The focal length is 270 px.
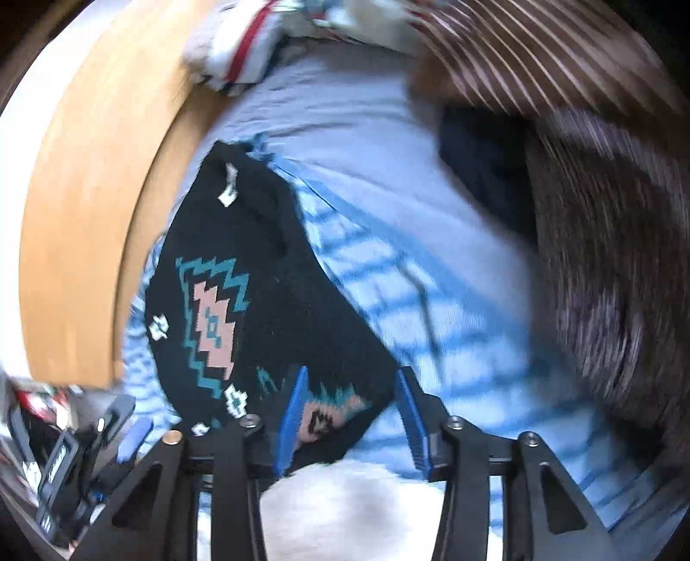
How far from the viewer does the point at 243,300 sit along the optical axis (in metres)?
0.282

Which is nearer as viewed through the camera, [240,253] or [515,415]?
[515,415]

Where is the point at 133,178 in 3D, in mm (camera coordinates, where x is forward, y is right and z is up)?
(454, -533, 297)

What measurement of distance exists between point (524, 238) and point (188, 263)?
40.7 cm

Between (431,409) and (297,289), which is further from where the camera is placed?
(297,289)

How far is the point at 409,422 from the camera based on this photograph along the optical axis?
0.294 ft

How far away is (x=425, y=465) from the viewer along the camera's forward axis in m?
0.067

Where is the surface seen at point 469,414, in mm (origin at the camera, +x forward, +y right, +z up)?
(161, 87, -82)

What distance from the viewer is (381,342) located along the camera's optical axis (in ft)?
0.667

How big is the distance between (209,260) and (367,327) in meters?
0.241

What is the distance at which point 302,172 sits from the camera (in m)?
0.266

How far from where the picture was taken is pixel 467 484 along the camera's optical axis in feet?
0.165

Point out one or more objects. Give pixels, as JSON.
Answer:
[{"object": "black patterned sweater", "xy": [258, 294]}, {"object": "blue striped sheet", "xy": [431, 302]}, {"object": "wooden headboard", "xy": [82, 225]}]

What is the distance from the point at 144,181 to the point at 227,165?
0.399 m

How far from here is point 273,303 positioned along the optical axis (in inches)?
9.67

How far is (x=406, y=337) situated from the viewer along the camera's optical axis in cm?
19.6

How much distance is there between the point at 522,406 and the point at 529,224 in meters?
0.128
